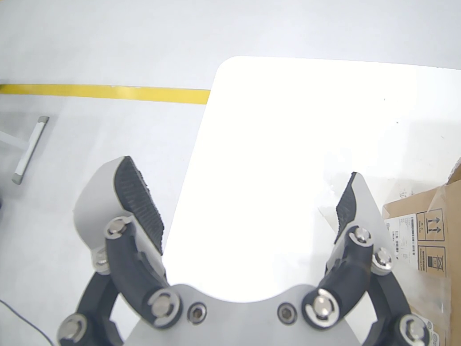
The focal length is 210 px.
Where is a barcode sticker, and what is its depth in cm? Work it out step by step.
Position in the image: (401, 227)
Endpoints: (400, 216), (402, 260)
Apparent span = √((402 - 400)² + (260 - 216)²) = 44 px
True span ≈ 5.8 cm
Distance = focal length × true span / apparent span = 210 × 5.8 / 44 = 27.7 cm
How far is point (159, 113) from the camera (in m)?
1.25
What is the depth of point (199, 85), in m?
1.27
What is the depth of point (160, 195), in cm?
109.1
